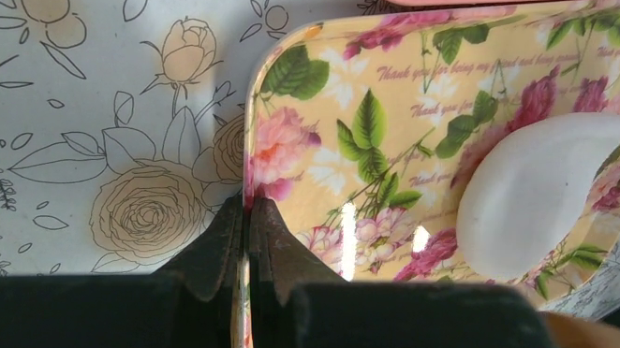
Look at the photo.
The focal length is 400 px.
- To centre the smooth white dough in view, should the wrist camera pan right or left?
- Right
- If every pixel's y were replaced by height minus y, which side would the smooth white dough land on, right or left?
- Right
